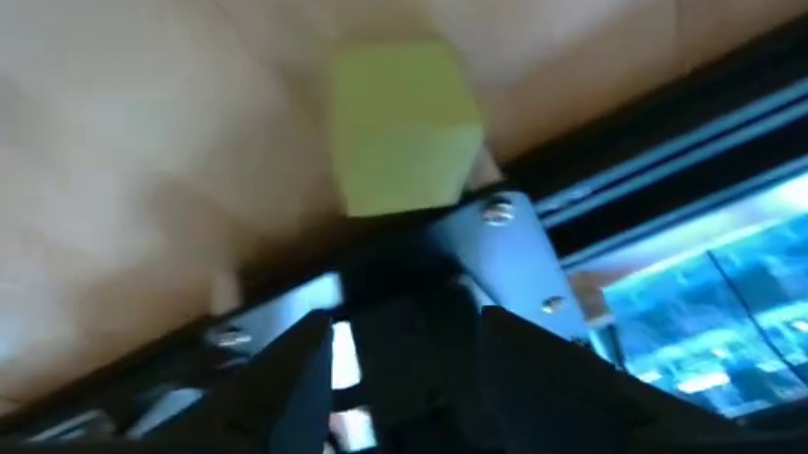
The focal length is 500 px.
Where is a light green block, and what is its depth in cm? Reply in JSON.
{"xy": [406, 123], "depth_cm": 10.7}
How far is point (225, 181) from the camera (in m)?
0.147
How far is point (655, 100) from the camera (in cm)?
15.1
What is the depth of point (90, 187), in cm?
13.8
